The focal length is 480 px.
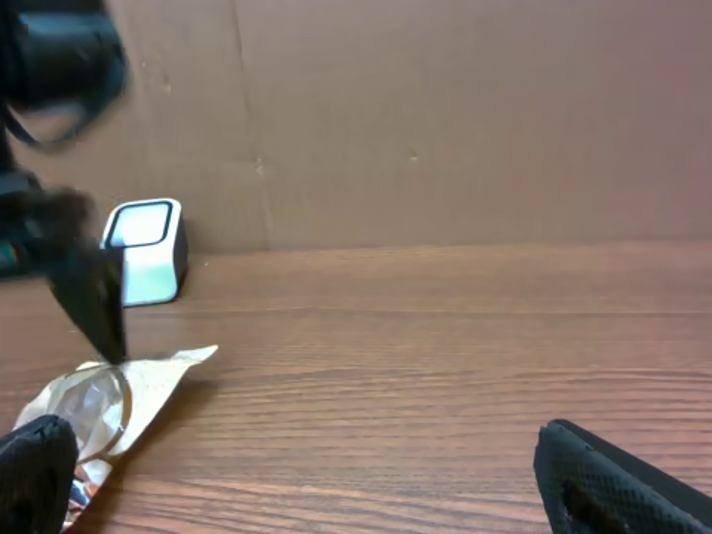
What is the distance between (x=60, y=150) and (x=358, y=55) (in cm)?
41.4

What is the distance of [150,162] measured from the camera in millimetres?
603

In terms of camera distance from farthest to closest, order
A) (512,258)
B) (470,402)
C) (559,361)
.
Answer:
(512,258), (559,361), (470,402)

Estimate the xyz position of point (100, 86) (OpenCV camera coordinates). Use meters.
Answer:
(-0.141, -0.099, 0.250)

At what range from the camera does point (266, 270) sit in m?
0.58

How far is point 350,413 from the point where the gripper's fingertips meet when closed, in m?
0.28

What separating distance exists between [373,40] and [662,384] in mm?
419

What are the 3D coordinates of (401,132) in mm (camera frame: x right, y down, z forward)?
(51, -156, 566)

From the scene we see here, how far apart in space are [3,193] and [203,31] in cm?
38.0

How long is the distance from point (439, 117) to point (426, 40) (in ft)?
0.27

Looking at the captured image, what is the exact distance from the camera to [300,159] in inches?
23.11

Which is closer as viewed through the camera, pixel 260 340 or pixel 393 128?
pixel 260 340

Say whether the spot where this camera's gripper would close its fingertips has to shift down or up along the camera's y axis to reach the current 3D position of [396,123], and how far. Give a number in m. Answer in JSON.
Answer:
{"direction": "up", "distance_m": 0.199}

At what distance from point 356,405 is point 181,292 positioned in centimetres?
28.1

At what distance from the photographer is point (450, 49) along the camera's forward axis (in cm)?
52.4

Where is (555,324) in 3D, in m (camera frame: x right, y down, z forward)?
(0.178, 0.051, 0.451)

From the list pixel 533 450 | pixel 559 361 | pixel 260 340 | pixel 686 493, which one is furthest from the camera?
pixel 260 340

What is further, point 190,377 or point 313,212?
point 313,212

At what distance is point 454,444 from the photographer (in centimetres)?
32.9

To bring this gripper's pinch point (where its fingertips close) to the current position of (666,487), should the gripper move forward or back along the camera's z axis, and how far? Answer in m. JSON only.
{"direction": "back", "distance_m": 0.025}

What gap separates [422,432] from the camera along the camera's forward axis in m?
0.34

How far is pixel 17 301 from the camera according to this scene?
54.9 cm

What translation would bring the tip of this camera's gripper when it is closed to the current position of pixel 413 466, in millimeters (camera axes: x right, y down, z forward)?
(45, 93, 219)

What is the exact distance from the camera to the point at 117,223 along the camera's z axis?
0.54 metres

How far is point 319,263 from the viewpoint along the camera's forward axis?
0.60 m

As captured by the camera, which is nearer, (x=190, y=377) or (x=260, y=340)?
(x=190, y=377)

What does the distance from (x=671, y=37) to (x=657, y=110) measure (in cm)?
7.0
